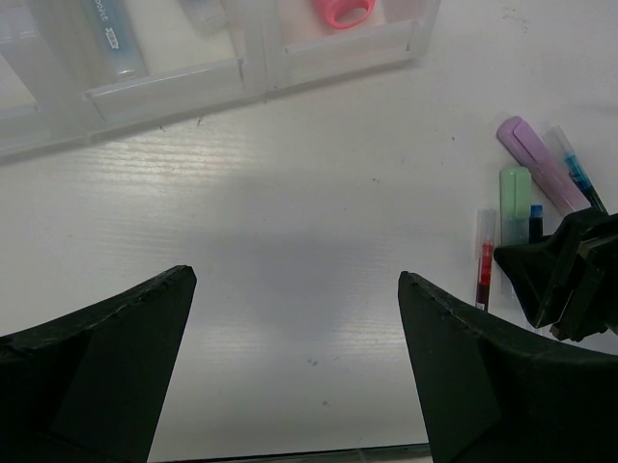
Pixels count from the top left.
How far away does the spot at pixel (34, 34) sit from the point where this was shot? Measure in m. approx. 0.181 m
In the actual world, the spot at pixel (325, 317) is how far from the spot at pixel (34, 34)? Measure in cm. approx. 25.8 cm
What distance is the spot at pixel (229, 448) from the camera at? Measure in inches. approx. 12.3 in
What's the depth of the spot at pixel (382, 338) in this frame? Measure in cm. approx. 32.8 cm
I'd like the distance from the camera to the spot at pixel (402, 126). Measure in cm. approx. 30.7 cm
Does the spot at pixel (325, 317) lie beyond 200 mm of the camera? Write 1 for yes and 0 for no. 1
